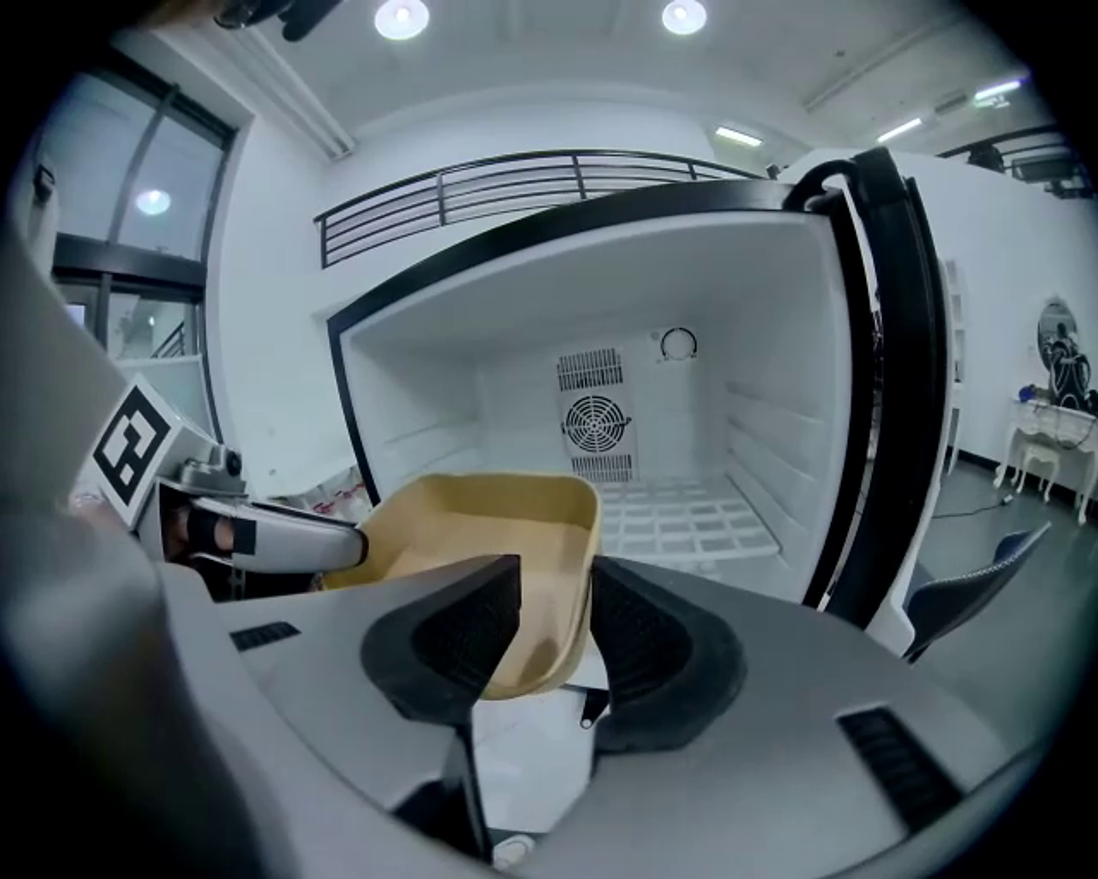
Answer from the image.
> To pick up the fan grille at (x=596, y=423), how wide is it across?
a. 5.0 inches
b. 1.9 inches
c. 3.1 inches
c. 3.1 inches
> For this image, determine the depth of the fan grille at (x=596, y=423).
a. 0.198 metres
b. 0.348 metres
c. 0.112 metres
b. 0.348 metres
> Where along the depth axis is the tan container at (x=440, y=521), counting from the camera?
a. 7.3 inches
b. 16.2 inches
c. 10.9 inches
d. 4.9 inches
a. 7.3 inches
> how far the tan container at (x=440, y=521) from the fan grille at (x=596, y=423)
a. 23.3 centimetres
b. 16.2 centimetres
a. 23.3 centimetres
